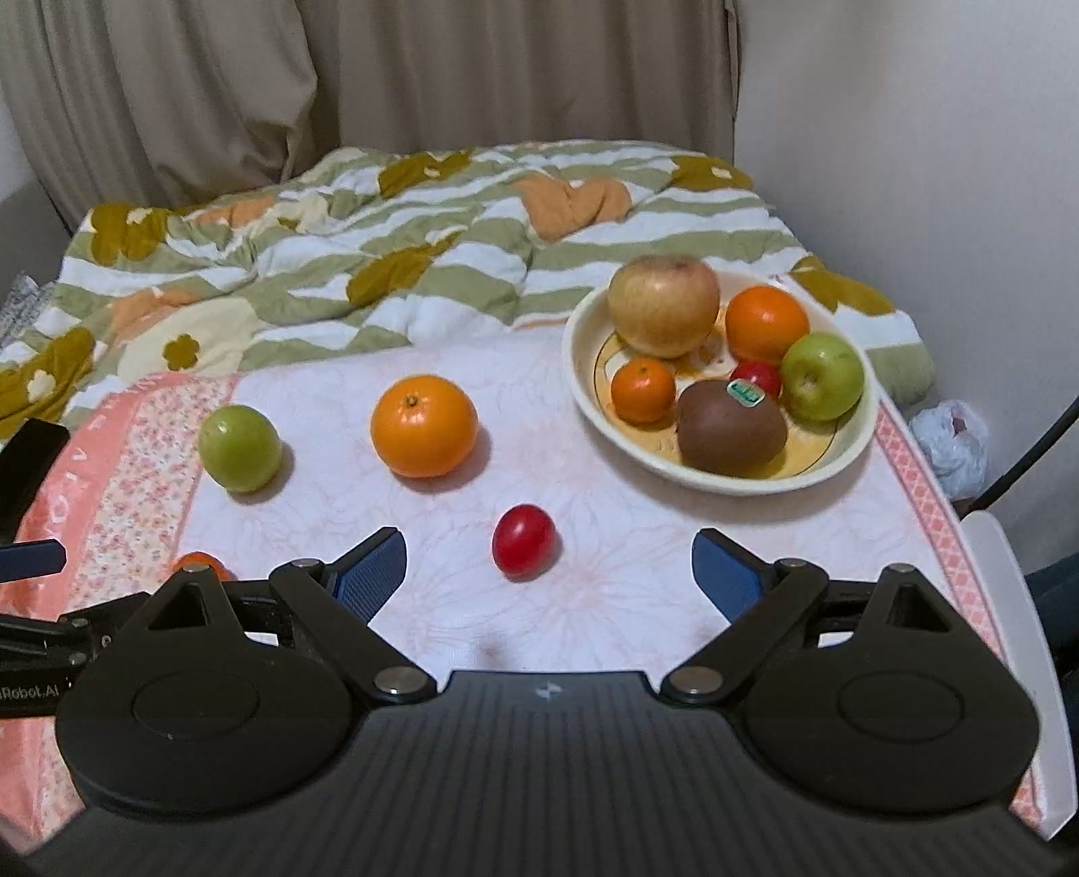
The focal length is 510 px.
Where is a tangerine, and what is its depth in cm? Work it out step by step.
Pixel: (425, 424)
Edges: (382, 459), (464, 394)
Apparent span = √((464 - 382)² + (459 - 394)²) = 105 px
Real span ≈ 5.6 cm
Distance = focal length · real span / apparent span = 510 · 5.6 / 105 = 27.2 cm
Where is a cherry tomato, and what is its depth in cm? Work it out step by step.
Pixel: (526, 537)
Edges: (523, 504), (523, 577)
Apparent span = 577 - 504 = 73 px
Real span ≈ 3.4 cm
Distance = focal length · real span / apparent span = 510 · 3.4 / 73 = 23.8 cm
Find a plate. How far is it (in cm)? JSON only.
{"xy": [818, 452], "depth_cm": 26.6}
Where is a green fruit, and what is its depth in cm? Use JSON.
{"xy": [237, 440], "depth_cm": 25.1}
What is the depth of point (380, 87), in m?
1.087
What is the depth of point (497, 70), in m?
1.111
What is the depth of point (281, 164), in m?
1.137
